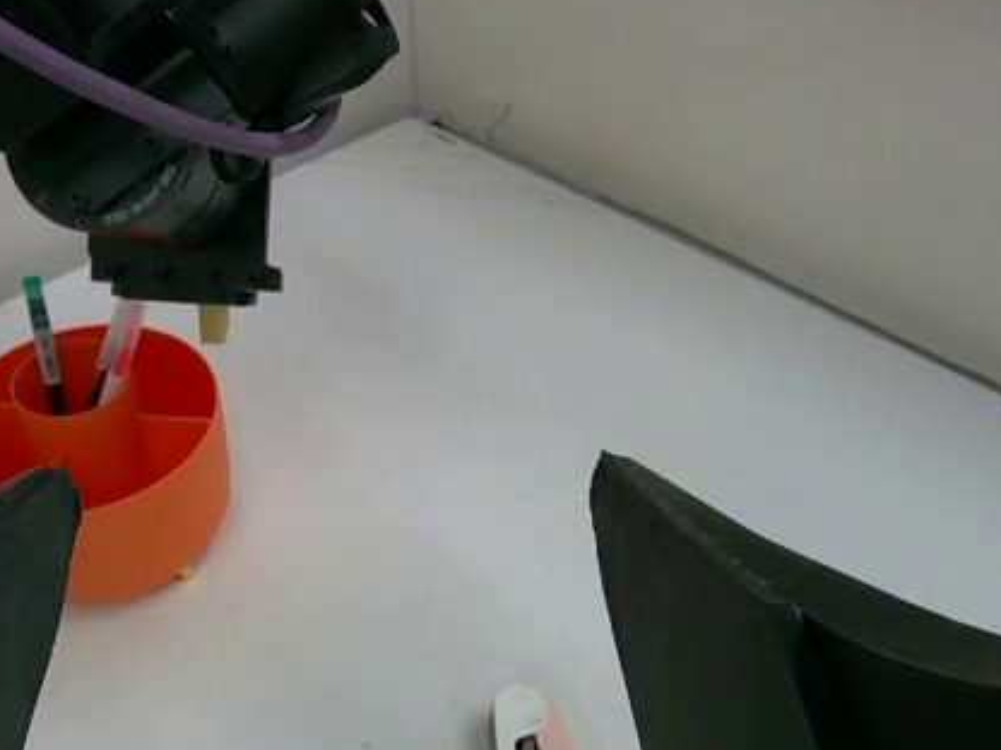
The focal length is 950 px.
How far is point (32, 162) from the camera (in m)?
0.276
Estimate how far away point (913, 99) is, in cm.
61.3
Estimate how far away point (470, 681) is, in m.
0.483
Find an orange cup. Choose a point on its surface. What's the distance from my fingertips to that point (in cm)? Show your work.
Where the fingertips would meet: at (332, 483), depth ≈ 14.9 cm
Orange cup: at (145, 455), depth ≈ 50.4 cm
Ahead = object depth - fingertip depth = 50.4 - 14.9 = 35.5 cm
Right of the fingertips ≈ -11.2 cm
Down from the fingertips ≈ 3.1 cm
Total distance = √(ahead² + right² + down²) = √(35.5² + (-11.2)² + 3.1²) = 37.4 cm
